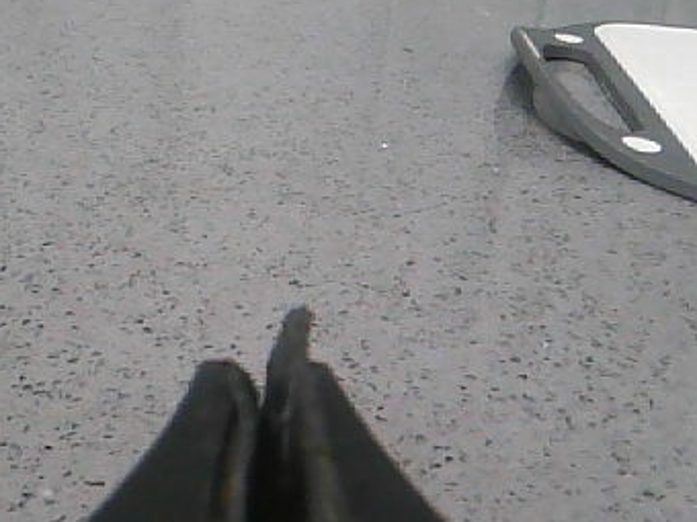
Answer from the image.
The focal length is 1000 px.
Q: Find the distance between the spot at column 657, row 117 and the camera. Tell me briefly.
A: Depth: 0.450 m.
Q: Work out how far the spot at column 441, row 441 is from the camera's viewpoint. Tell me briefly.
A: About 0.246 m from the camera.
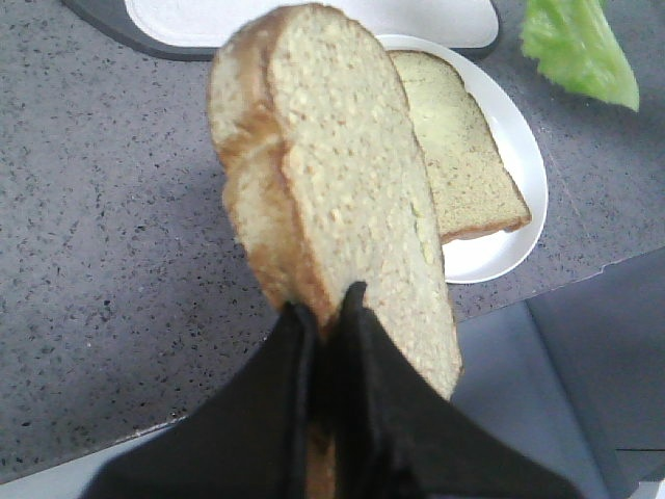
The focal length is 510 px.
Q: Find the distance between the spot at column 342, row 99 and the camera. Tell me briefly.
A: Depth: 0.130 m.
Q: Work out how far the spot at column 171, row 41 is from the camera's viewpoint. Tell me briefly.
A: About 0.308 m from the camera.
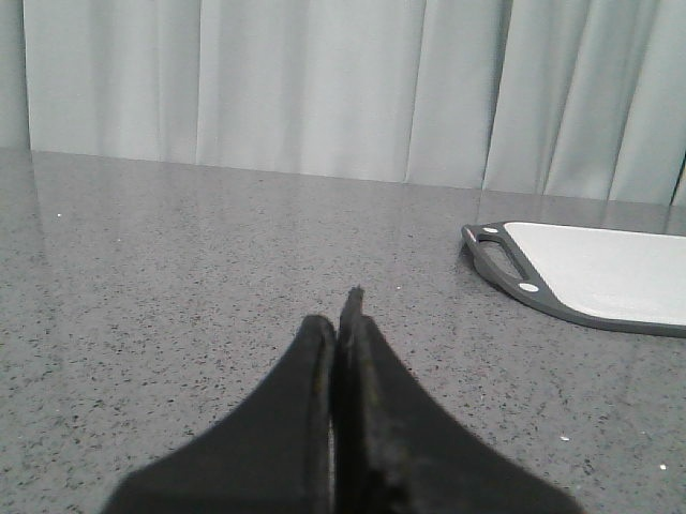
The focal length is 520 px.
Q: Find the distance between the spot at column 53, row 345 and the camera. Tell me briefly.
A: Depth: 0.307 m.
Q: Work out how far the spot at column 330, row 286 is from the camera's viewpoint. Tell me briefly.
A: About 0.415 m from the camera.
